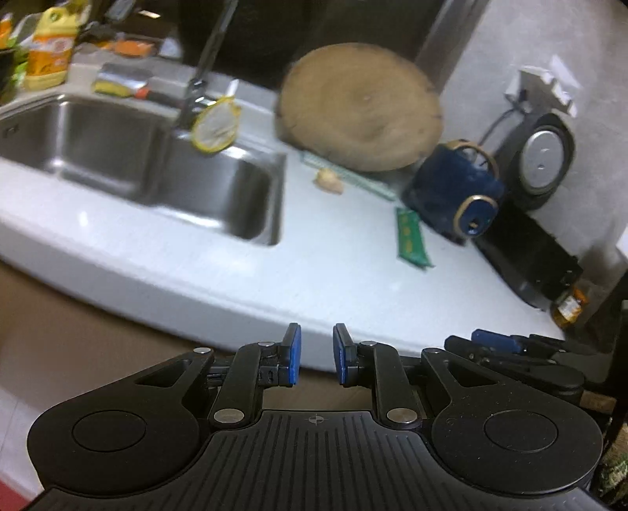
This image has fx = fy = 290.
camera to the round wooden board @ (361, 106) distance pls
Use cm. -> Approximately 62.1cm.
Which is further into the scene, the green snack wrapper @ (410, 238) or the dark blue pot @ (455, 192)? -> The dark blue pot.
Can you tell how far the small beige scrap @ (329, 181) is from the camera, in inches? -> Approximately 20.1in.
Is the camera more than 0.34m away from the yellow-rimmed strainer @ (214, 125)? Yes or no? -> Yes.
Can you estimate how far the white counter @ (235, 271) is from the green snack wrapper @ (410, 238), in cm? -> Approximately 33.7cm.
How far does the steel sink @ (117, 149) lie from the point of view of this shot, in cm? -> Approximately 55.7cm.
